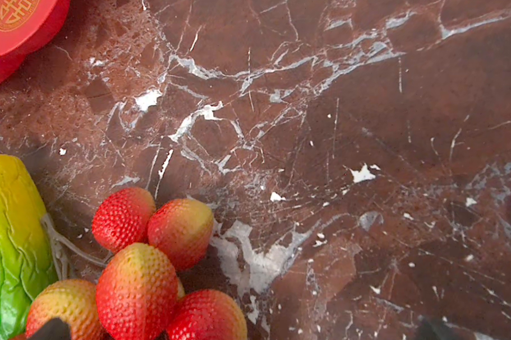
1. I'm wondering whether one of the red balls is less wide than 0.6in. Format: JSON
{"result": false}
